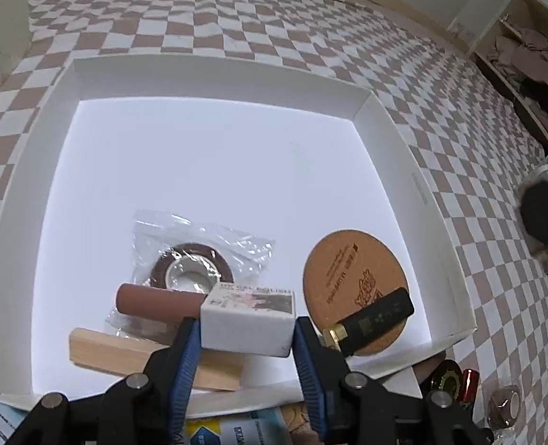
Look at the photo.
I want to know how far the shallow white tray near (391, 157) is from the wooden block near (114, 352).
289 mm
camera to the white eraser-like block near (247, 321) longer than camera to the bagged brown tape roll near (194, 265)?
no
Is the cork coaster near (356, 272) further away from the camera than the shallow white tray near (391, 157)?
no
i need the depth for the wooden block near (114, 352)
125 mm
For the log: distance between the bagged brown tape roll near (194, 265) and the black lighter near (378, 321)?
127 mm
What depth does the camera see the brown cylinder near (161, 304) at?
122 mm
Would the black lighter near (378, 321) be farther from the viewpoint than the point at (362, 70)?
no
